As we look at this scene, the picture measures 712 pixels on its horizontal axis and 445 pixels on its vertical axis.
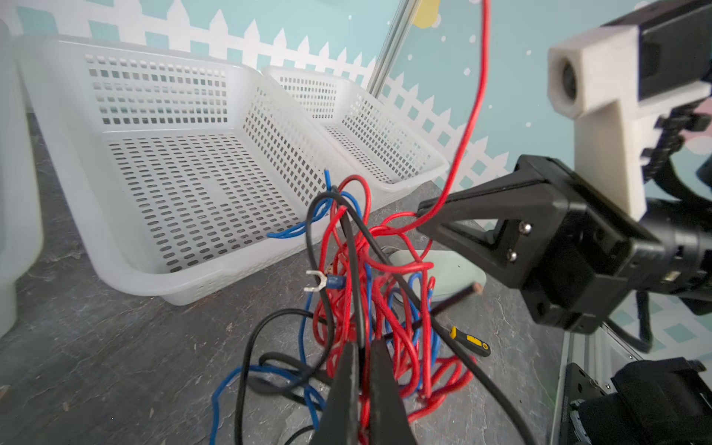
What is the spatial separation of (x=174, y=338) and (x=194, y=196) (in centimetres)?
17.2

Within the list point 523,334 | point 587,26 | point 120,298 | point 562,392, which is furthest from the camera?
point 587,26

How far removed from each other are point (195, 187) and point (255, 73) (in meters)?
0.217

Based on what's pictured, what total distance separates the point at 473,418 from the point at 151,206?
450mm

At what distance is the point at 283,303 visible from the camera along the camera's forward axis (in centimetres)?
29.4

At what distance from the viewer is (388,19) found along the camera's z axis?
2.182 feet

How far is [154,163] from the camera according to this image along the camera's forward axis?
1.119 feet

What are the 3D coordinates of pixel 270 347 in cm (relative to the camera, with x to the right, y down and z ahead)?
(-9.3, 12.9, 25.7)

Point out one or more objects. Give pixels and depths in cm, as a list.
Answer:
- small yellow-and-black screwdriver (470, 341): 35.1 cm

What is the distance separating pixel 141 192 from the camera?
30.4 centimetres

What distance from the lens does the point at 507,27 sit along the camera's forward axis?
540 mm

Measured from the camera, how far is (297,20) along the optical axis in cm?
51.3

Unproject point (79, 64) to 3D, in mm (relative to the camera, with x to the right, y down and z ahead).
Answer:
(-345, -171, 305)

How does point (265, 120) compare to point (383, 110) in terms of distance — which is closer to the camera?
point (265, 120)

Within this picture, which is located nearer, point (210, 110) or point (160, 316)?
point (160, 316)

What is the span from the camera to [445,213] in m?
0.164

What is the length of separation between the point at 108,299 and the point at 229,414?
14.8cm

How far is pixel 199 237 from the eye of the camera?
0.299 metres
